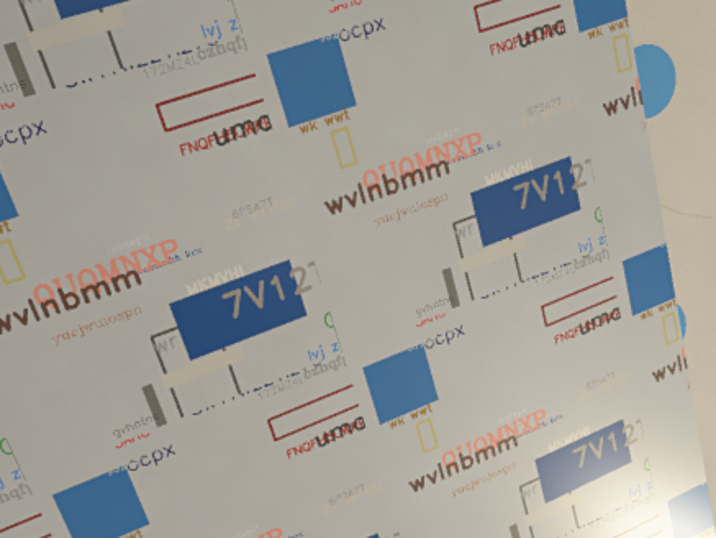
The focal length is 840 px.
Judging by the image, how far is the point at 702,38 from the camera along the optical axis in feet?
0.647

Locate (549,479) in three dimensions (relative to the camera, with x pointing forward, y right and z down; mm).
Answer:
(207, 48, 52)

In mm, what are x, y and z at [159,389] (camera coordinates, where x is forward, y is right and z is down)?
(171, -40, 25)

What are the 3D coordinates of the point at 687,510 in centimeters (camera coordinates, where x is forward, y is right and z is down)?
(22.4, 8.9, 6.5)

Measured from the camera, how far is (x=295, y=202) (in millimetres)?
173

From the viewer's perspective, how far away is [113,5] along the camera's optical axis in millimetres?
155

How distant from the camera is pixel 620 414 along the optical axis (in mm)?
210

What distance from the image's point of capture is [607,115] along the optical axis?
19.2cm

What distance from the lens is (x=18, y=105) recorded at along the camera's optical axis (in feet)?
0.502

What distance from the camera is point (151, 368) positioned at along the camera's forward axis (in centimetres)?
16.9

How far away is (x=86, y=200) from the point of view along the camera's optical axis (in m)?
0.160

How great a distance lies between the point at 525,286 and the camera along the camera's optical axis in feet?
0.637
